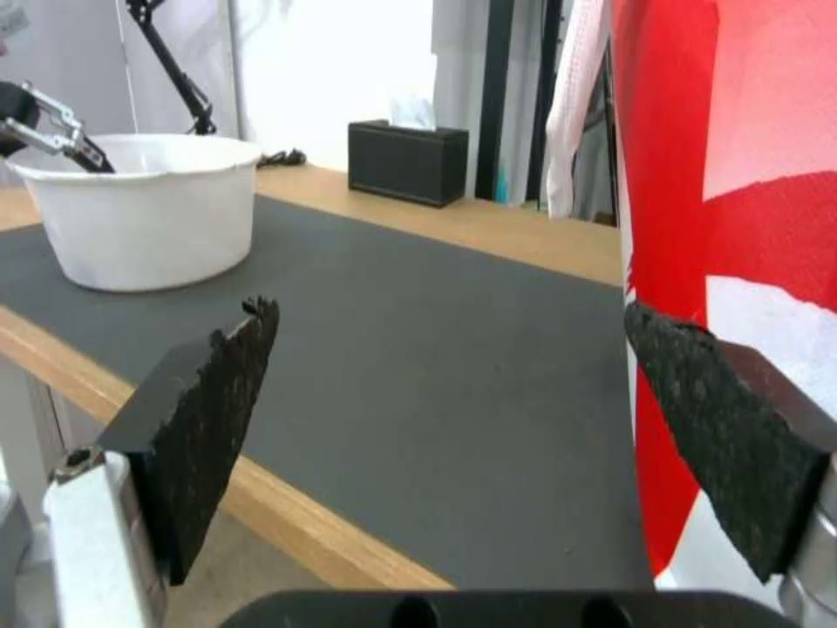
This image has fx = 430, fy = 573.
**How long does the black box measure from end to end?
[1] 6.8 centimeters
[2] 12.3 centimeters
[3] 22.3 centimeters
[4] 3.8 centimeters**
[3]

**Depth of the black box from the viewer?
[1] 75.7 centimeters
[2] 35.6 centimeters**
[1]

